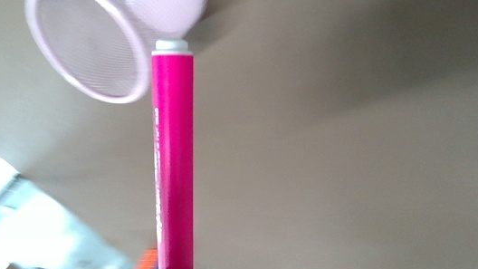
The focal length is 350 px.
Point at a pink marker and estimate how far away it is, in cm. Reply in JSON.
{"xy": [171, 57], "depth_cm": 12.0}
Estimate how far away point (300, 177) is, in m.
0.369
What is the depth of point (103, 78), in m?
0.269
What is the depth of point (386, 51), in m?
0.237
